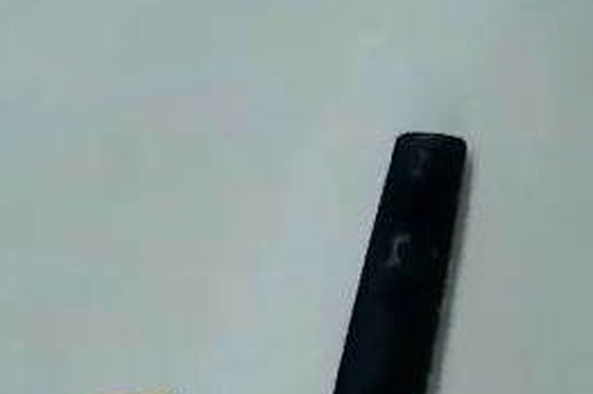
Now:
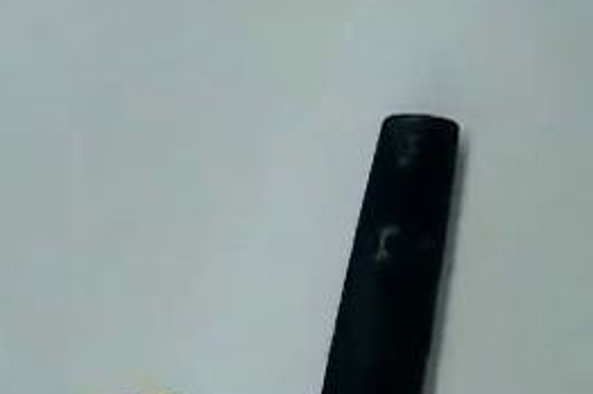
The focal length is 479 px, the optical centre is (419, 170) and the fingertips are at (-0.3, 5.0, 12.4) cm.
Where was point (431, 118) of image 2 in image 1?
[441, 137]
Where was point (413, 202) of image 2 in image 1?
[422, 213]
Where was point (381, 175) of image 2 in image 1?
[394, 187]
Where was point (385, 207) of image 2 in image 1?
[398, 216]
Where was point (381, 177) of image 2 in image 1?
[394, 189]
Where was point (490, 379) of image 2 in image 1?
[492, 377]
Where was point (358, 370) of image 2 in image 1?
[369, 366]
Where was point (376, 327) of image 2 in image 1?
[387, 327]
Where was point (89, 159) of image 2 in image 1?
[114, 172]
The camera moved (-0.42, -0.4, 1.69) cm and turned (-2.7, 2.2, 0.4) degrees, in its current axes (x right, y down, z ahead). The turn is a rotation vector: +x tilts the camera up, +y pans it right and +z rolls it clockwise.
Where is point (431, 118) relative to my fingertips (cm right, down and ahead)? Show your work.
Match in image 1: (441, 137)
Lens distortion: too large to triangulate
Depth by eye ≈ 22.3 cm
Right of the camera = (x - centre x) · depth / focal length = (431 - 419) · 22.3 / 479 = 0.6 cm
Down from the camera = (y - centre y) · depth / focal length = (118 - 170) · 22.3 / 479 = -2.4 cm
Offset = (right, down, depth) - fingertips = (0.6, -2.4, 22.3) - (-0.3, 5.0, 12.4) = (0.9, -7.4, 9.9) cm
If I closed now, would that point be between the fingertips? no
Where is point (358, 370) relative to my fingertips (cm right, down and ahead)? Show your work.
Match in image 1: (369, 366)
Lens distortion: large, but it has little effect on this depth
Corrected for the turn = (369, 366) rotated by (2.7, -2.2, -0.4) degrees = (353, 341)
Parallax in y = 341 - 370 = -29 px
Pixels from centre = 341 - 170 = 171 px
Depth = (focal length · move down - pixels from centre · move ahead) / parallax = (479 · (-0.4) - 171 · 1.69) / (-29) = (-191.6 - 288.99) / (-29) = -480.59 / (-29) = 16.6 cm
Right of the camera ≈ -2.3 cm
Down from the camera ≈ 7.4 cm
Offset = (right, down, depth) - fingertips = (-2.3, 7.4, 16.6) - (-0.3, 5.0, 12.4) = (-2.0, 2.4, 4.2) cm
If I closed now, would that point be between the fingertips? no
